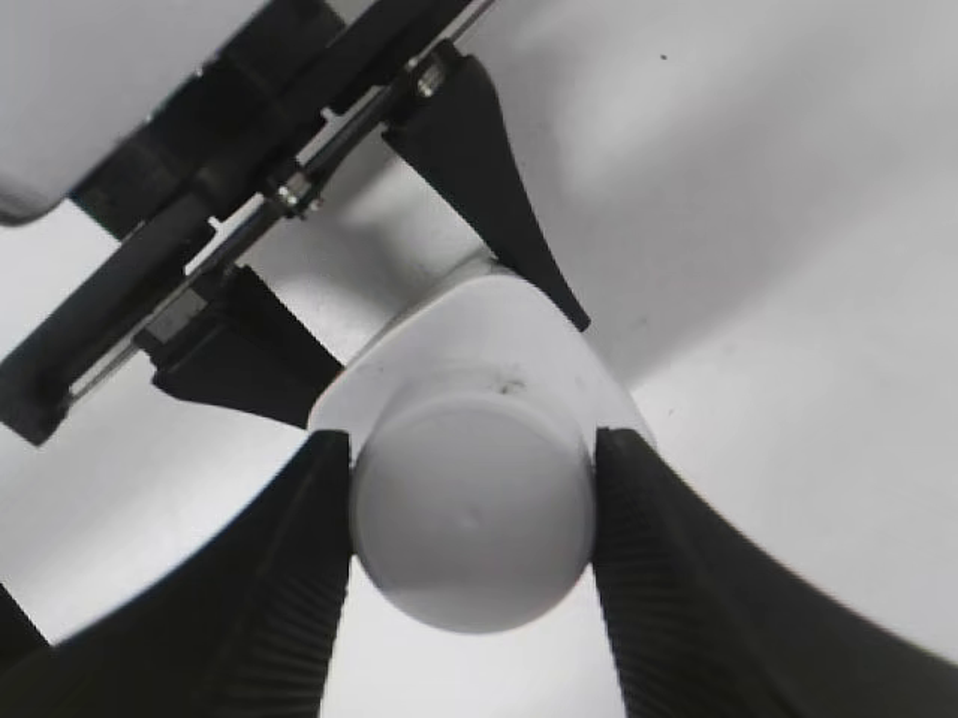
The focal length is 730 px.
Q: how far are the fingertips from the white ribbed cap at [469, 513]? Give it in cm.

approx 1.4 centimeters

